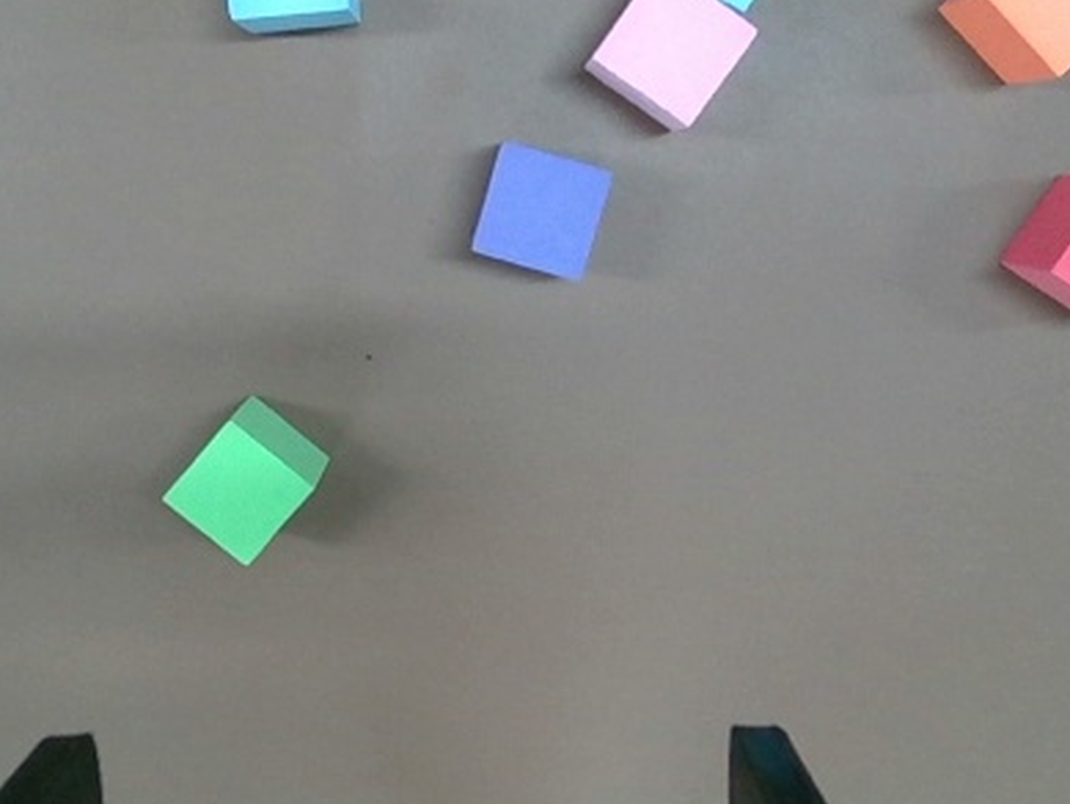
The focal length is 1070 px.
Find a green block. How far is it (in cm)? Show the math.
Position in the image: (246, 483)
Opposite edges: (204, 533), (294, 428)
Size in the image = sqrt((294 - 204)^2 + (533 - 428)^2) = 138 px
Physical size ≈ 7.7 cm
Distance = focal length * physical size / size in the image = 1070 * 7.7 / 138 = 59.7 cm
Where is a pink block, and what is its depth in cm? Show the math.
Position in the image: (675, 42)
Opposite edges: (623, 14), (719, 83)
Size in the image = sqrt((719 - 623)^2 + (83 - 14)^2) = 118 px
Physical size ≈ 6.0 cm
Distance = focal length * physical size / size in the image = 1070 * 6.0 / 118 = 54.4 cm
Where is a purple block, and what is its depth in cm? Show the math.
Position in the image: (546, 199)
Opposite edges: (525, 268), (558, 157)
Size in the image = sqrt((558 - 525)^2 + (268 - 157)^2) = 116 px
Physical size ≈ 6.0 cm
Distance = focal length * physical size / size in the image = 1070 * 6.0 / 116 = 55.3 cm
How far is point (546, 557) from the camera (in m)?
0.651
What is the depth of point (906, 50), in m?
0.597
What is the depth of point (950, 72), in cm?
59.9
